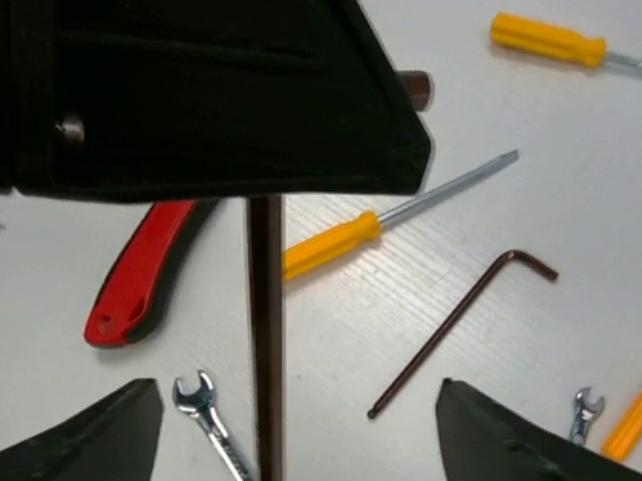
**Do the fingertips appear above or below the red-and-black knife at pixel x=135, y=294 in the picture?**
Below

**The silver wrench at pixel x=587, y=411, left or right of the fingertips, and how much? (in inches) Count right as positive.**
+5.8

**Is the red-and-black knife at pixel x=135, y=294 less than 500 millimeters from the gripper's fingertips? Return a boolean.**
True

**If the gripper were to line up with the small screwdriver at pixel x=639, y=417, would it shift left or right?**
right

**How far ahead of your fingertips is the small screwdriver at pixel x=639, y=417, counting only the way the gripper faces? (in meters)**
0.069

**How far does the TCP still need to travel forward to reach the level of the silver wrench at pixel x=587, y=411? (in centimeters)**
7.8

